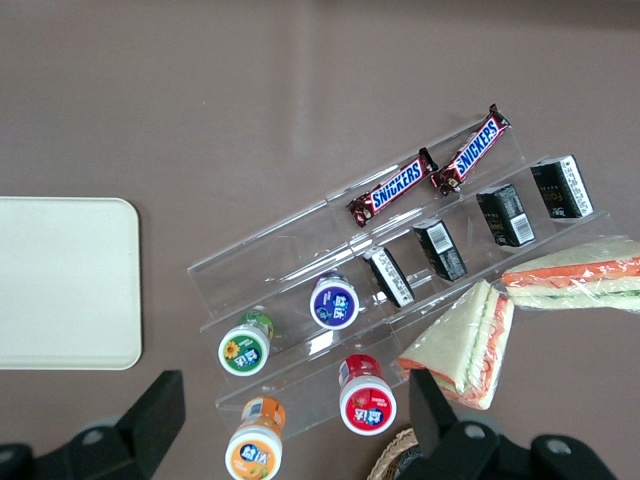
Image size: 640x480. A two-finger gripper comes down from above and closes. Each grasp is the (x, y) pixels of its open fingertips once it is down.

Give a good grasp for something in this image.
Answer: [[220, 328], [275, 359]]

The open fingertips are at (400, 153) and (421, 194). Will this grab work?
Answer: Yes

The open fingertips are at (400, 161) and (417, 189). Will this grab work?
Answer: Yes

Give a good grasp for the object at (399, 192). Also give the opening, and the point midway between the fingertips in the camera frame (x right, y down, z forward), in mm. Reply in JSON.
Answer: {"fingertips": [[406, 157], [420, 185]], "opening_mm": 46, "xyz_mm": [132, -102, 570]}

